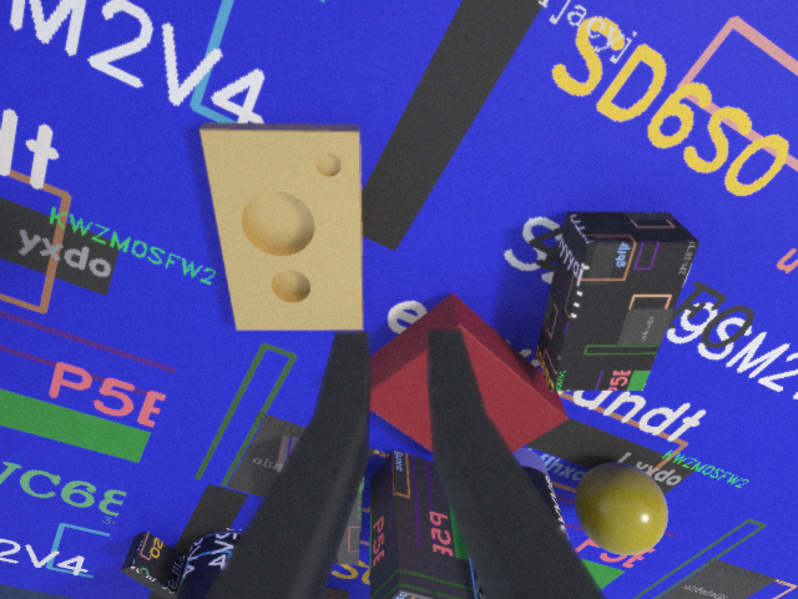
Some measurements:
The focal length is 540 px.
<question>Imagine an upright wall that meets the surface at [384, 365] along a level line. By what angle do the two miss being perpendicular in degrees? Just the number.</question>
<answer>90</answer>
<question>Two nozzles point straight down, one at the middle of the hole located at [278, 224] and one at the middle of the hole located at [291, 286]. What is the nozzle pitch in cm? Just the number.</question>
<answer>3.4</answer>
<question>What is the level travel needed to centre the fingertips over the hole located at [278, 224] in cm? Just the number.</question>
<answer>6.5</answer>
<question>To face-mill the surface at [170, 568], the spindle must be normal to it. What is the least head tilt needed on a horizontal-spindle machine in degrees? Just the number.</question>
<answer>0</answer>
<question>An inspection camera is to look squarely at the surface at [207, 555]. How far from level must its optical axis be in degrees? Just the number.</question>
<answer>0</answer>
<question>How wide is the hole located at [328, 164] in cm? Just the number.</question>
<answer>1.1</answer>
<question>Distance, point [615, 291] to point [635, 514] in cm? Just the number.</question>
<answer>15.9</answer>
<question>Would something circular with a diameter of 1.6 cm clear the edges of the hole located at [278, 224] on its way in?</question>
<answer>Yep</answer>
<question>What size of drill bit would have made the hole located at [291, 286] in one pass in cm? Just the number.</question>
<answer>1.9</answer>
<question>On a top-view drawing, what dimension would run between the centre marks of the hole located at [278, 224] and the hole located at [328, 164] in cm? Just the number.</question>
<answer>3.8</answer>
